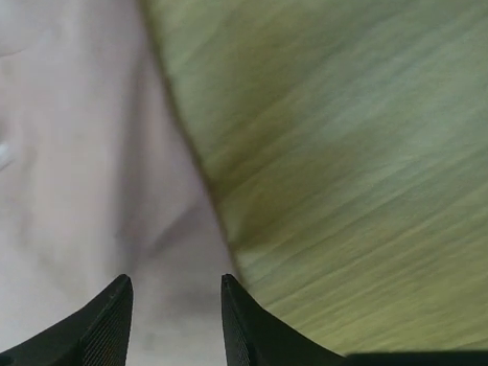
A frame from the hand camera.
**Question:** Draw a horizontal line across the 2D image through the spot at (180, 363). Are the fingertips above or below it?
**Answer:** above

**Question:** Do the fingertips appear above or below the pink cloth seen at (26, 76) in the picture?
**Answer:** below

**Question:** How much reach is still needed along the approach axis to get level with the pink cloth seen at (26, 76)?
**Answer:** 4.9 cm

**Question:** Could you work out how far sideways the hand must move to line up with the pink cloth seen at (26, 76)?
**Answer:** 5.0 cm left

